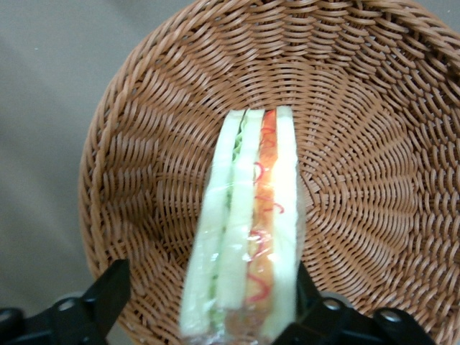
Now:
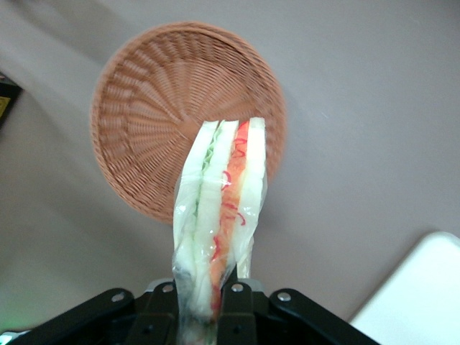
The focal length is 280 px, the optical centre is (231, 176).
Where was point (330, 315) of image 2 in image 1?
on the gripper
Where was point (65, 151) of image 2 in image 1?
[2, 177]
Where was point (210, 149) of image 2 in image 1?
moved
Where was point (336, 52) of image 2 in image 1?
out of view
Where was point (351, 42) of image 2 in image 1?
out of view
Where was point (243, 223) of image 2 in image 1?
moved
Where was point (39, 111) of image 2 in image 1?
out of view
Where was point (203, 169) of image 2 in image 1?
moved
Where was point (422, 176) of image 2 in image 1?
out of view
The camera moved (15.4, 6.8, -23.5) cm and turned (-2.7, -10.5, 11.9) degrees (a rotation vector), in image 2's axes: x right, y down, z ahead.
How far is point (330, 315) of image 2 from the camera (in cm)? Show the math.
Match in image 1: it moves with the camera, so can't triangulate
Depth: about 9.8 cm
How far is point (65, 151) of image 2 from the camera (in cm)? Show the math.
Match in image 1: (2, 177)
Lens distortion: small
With the camera's turn undone = (2, 177) rotated by (2.7, 10.5, -11.9) degrees = (80, 201)
Parallax in y = 201 - 151 = 50 px
Pixels from centre = 201 - 176 = 25 px
Depth = (focal length * move down - pixels from centre * move ahead) / parallax = (280 * 6.8 - 25 * (-23.5)) / 50 = (1904 - (-587.5)) / 50 = 2491.5 / 50 = 49.8 cm
